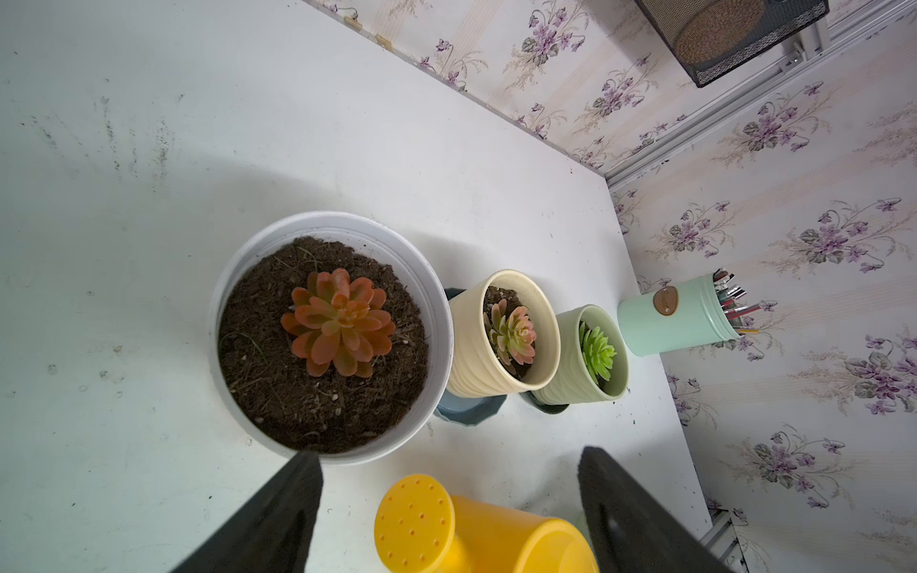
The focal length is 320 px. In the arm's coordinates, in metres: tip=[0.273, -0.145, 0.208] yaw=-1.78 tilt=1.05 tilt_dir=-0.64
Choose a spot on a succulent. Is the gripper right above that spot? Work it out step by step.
Succulent: at (342, 329)
Going straight down, the gripper lands at: (353, 457)
Gap right in the picture ≈ -0.010 m
Gap up in the picture ≈ 0.061 m
Picture right, in the arm's axes = (cos(yaw), sin(yaw)) = (cos(-1.78), sin(-1.78)) = (-0.208, -0.978)
Picture up, in the arm's axes = (-sin(yaw), cos(yaw)) = (0.978, -0.208)
Move = gap right * picture right + gap up * picture up = -0.010 * (-0.208, -0.978) + 0.061 * (0.978, -0.208) = (0.062, -0.003) m
New position = tip + move = (0.273, -0.145) + (0.062, -0.003) = (0.335, -0.148) m
Length of the move = sqrt(0.062^2 + (-0.003)^2) = 0.062 m
Lined up (within 0.02 m)? 0.062 >= 0.02, so no
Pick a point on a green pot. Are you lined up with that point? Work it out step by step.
Green pot: at (571, 387)
Going straight down, the gripper lands at: (353, 457)
Gap right in the picture ≈ 0.257 m
Gap up in the picture ≈ 0.058 m
Picture right, in the arm's axes = (cos(yaw), sin(yaw)) = (cos(-1.78), sin(-1.78)) = (-0.208, -0.978)
Picture up, in the arm's axes = (-sin(yaw), cos(yaw)) = (0.978, -0.208)
Move = gap right * picture right + gap up * picture up = 0.257 * (-0.208, -0.978) + 0.058 * (0.978, -0.208) = (0.003, -0.263) m
New position = tip + move = (0.273, -0.145) + (0.003, -0.263) = (0.276, -0.408) m
Length of the move = sqrt(0.003^2 + (-0.263)^2) = 0.263 m
Lined up (within 0.02 m)? 0.263 >= 0.02, so no
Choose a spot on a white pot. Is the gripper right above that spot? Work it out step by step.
White pot: at (479, 376)
Going straight down, the gripper lands at: (353, 457)
Gap right in the picture ≈ 0.121 m
Gap up in the picture ≈ 0.054 m
Picture right, in the arm's axes = (cos(yaw), sin(yaw)) = (cos(-1.78), sin(-1.78)) = (-0.208, -0.978)
Picture up, in the arm's axes = (-sin(yaw), cos(yaw)) = (0.978, -0.208)
Move = gap right * picture right + gap up * picture up = 0.121 * (-0.208, -0.978) + 0.054 * (0.978, -0.208) = (0.028, -0.130) m
New position = tip + move = (0.273, -0.145) + (0.028, -0.130) = (0.301, -0.275) m
Length of the move = sqrt(0.028^2 + (-0.130)^2) = 0.133 m
Lined up (within 0.02 m)? 0.133 >= 0.02, so no
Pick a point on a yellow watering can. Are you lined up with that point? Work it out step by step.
Yellow watering can: at (441, 532)
Going straight down, the gripper lands at: (353, 457)
Gap right in the picture ≈ 0.056 m
Gap up in the picture ≈ -0.035 m
Picture right, in the arm's axes = (cos(yaw), sin(yaw)) = (cos(-1.78), sin(-1.78)) = (-0.208, -0.978)
Picture up, in the arm's axes = (-sin(yaw), cos(yaw)) = (0.978, -0.208)
Move = gap right * picture right + gap up * picture up = 0.056 * (-0.208, -0.978) + (-0.035) * (0.978, -0.208) = (-0.046, -0.047) m
New position = tip + move = (0.273, -0.145) + (-0.046, -0.047) = (0.227, -0.192) m
Length of the move = sqrt((-0.046)^2 + (-0.047)^2) = 0.066 m
Lined up (within 0.02 m)? 0.066 >= 0.02, so no
